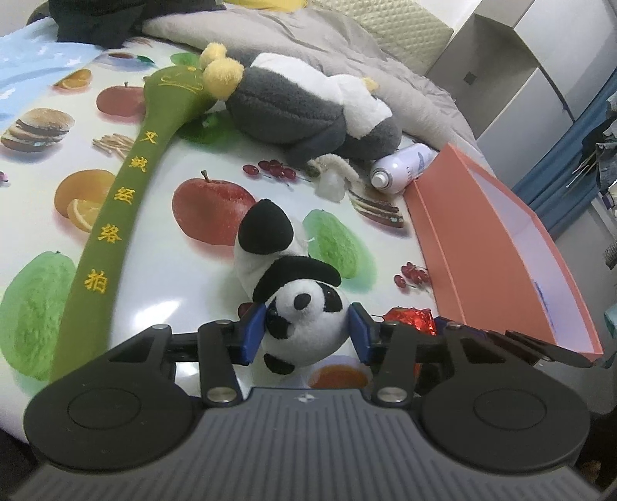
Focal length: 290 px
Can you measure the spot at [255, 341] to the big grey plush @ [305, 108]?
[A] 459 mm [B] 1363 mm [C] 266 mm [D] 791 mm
[C] 266 mm
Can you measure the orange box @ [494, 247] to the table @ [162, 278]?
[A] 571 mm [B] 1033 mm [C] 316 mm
[C] 316 mm
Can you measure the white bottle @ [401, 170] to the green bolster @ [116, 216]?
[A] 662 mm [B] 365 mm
[B] 365 mm
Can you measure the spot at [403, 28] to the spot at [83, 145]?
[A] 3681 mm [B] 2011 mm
[B] 2011 mm
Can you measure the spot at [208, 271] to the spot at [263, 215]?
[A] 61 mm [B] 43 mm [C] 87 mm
[C] 87 mm
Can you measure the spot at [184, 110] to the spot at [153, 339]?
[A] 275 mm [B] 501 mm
[A] 275 mm
